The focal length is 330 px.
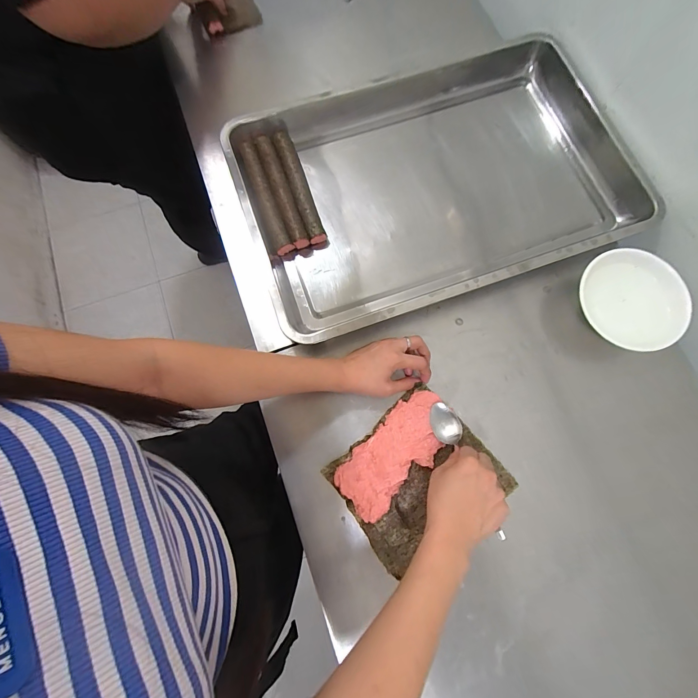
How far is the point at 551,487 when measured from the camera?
17.69 inches

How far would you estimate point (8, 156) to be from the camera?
1334 millimetres

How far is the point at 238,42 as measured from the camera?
0.637 meters

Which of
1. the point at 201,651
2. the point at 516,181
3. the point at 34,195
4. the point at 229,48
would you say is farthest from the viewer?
the point at 34,195

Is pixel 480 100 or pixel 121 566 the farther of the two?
pixel 480 100

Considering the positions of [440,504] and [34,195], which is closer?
[440,504]

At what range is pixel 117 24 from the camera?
1.433 feet

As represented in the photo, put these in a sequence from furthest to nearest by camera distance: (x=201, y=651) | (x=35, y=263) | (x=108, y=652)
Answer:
(x=35, y=263) → (x=201, y=651) → (x=108, y=652)

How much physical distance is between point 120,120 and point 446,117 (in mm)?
565

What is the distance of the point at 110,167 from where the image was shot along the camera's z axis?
67.9 cm

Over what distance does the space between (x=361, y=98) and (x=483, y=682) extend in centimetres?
83.8

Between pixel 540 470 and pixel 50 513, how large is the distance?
0.513 meters

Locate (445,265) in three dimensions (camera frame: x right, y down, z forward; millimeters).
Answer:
(152, -131, 511)

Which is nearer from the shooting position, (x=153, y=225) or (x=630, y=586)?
(x=630, y=586)

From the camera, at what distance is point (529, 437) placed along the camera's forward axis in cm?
46.2

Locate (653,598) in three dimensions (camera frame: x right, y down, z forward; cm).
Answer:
(37.8, 31.0, 40.6)

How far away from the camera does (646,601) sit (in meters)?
0.405

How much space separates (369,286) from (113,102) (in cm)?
51.8

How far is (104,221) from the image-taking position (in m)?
1.455

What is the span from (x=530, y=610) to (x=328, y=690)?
0.940 ft

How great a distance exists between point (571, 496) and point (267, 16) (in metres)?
0.973

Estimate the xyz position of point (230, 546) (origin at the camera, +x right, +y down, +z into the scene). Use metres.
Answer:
(-0.115, 0.192, 0.318)

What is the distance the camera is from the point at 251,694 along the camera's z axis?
35.5 cm
